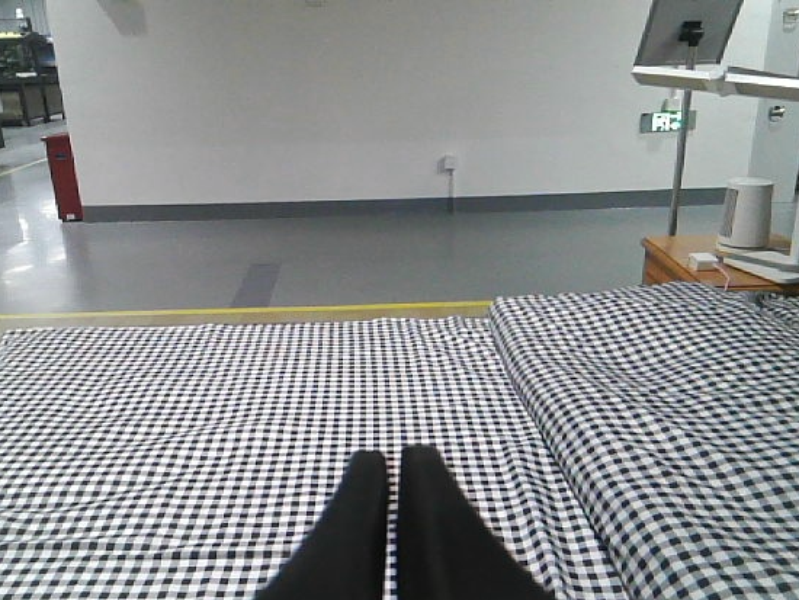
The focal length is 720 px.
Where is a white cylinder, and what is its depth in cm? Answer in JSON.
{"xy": [747, 209], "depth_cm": 188.5}
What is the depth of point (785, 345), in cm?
112.7
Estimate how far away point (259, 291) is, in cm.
332.9
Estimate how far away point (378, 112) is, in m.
4.555
